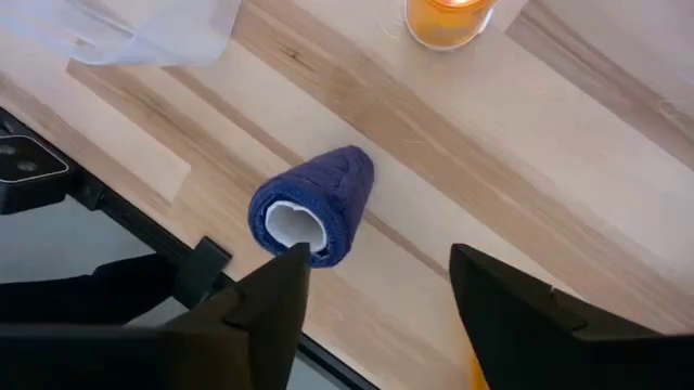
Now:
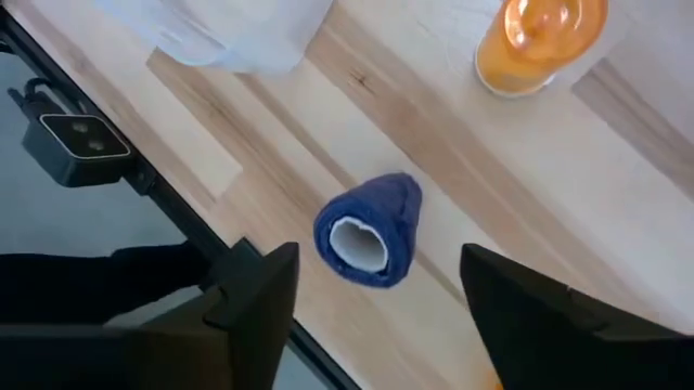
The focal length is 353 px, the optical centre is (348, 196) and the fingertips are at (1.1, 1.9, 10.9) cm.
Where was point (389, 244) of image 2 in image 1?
[325, 222]
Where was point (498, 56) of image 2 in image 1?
[426, 11]
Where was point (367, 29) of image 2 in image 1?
[291, 1]
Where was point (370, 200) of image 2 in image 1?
[301, 180]
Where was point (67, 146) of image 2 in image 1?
out of view
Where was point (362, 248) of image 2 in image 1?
[300, 230]
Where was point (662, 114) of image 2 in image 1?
[597, 47]
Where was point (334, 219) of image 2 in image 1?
[266, 204]
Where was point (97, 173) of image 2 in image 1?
[35, 195]
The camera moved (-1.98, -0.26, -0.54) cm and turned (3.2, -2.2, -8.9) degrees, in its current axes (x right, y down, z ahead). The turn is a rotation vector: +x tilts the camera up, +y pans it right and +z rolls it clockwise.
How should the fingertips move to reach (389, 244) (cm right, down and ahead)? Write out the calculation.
Same point in image 1: (325, 222)
Lens distortion: small
Without the rotation = (325, 222) rotated by (-3.2, 2.2, 8.9) degrees = (333, 239)
Disparity in x = 333 - 389 = -56 px
Pixels from centre = 333 - 348 = -15 px
Depth = (focal length * move right - pixels from centre * move ahead) / disparity = (353 * (-1.98) - (-15) * (-0.54)) / (-56) = (-698.94 - 8.1) / (-56) = -707.04 / (-56) = 12.6 cm
Right of the camera = (x - centre x) * depth / focal length = (389 - 348) * 12.6 / 353 = 1.5 cm
Down from the camera = (y - centre y) * depth / focal length = (244 - 196) * 12.6 / 353 = 1.7 cm
From the fingertips = (right, down, depth) - fingertips = (1.5, 1.7, 12.6) - (1.1, 1.9, 10.9) = (0.4, -0.2, 1.7) cm
Would the fingertips close on that exact spot? no
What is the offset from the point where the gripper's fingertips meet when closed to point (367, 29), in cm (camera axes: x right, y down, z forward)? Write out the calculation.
Same point in image 1: (291, 1)
Lens distortion: small
Without the rotation = (291, 1) rotated by (-3.2, 2.2, 8.9) degrees = (334, 21)
Disparity in x = 334 - 367 = -33 px
Pixels from centre = 334 - 348 = -14 px
Depth = (focal length * move right - pixels from centre * move ahead) / disparity = (353 * (-1.98) - (-14) * (-0.54)) / (-33) = (-698.94 - 7.56) / (-33) = -706.5 / (-33) = 21.4 cm
Right of the camera = (x - centre x) * depth / focal length = (367 - 348) * 21.4 / 353 = 1.2 cm
Down from the camera = (y - centre y) * depth / focal length = (29 - 196) * 21.4 / 353 = -10.1 cm
From the fingertips = (right, down, depth) - fingertips = (1.2, -10.1, 21.4) - (1.1, 1.9, 10.9) = (0.1, -12.0, 10.5) cm
Would the fingertips close on that exact spot? no
